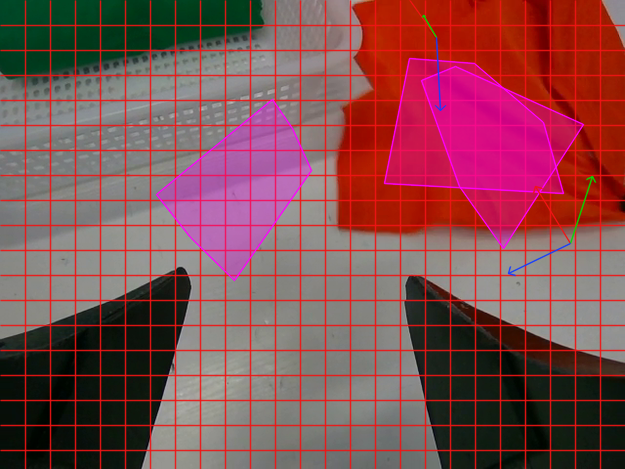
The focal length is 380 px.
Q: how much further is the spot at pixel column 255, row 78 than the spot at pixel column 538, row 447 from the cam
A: 0.186 m
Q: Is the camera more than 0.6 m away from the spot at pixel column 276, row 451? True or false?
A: false
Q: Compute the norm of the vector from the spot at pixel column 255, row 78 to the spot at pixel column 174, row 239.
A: 0.144 m
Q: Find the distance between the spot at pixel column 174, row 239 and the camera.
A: 0.313 m
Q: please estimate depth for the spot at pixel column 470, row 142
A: 0.353 m
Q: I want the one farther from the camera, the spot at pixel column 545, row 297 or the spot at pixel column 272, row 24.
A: the spot at pixel column 272, row 24
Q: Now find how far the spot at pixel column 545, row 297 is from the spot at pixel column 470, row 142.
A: 0.151 m
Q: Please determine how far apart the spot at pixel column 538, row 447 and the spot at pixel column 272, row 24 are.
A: 0.417 m
